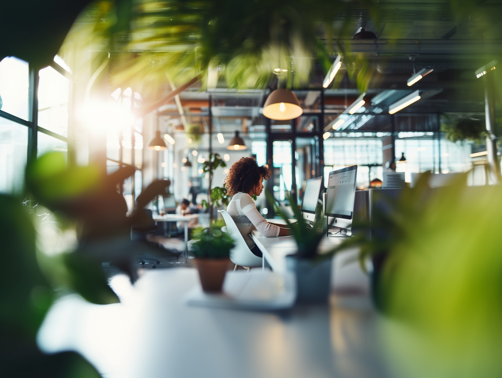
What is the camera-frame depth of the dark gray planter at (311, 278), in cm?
62.2
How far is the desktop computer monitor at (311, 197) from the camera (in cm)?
267.6
